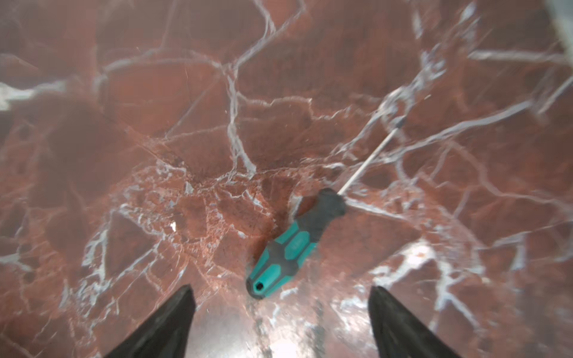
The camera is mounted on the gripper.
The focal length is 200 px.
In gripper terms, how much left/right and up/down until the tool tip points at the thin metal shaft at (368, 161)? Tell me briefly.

Shift it 7.1 centimeters to the right and 2.9 centimeters up.

